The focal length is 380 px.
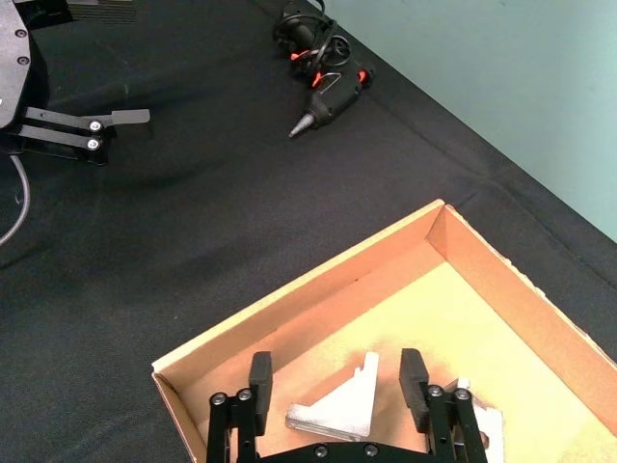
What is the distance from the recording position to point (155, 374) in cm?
17.8

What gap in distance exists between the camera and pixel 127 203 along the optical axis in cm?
27.5

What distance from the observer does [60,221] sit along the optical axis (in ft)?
0.857

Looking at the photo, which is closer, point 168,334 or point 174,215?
point 168,334

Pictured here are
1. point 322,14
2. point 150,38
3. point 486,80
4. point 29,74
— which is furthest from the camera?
point 486,80

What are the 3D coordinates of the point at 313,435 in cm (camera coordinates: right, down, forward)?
(0.3, 10.9, 20.2)

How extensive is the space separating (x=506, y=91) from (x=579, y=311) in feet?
1.476

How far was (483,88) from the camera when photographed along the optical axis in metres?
0.624

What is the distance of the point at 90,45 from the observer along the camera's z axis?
1.221ft

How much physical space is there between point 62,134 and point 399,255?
0.213 m

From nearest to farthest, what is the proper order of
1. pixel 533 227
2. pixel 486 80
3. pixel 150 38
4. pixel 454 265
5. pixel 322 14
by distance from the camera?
pixel 454 265
pixel 533 227
pixel 322 14
pixel 150 38
pixel 486 80

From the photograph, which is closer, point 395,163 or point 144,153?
point 144,153

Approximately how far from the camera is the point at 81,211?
0.876 feet

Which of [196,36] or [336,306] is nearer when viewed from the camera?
[336,306]

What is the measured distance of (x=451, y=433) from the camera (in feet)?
0.421

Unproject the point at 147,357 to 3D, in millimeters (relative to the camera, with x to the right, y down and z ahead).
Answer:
(-92, 72, 217)

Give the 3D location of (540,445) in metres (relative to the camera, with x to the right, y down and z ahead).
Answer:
(0.129, 0.118, 0.209)

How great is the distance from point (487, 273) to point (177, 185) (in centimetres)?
22.7

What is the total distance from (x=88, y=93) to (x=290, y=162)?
19.4 centimetres

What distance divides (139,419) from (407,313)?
0.167m

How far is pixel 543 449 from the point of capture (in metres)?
0.209

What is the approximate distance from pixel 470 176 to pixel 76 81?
14.16 inches

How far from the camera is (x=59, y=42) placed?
14.56 inches
